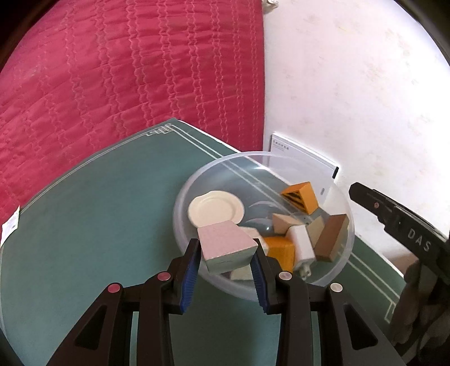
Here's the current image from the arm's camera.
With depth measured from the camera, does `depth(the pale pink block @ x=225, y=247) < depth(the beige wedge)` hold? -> yes
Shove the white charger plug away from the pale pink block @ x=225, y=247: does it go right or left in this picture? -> right
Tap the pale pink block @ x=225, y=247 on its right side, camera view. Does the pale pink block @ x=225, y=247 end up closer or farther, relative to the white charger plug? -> farther
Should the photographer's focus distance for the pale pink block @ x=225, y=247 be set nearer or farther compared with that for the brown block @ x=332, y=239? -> nearer
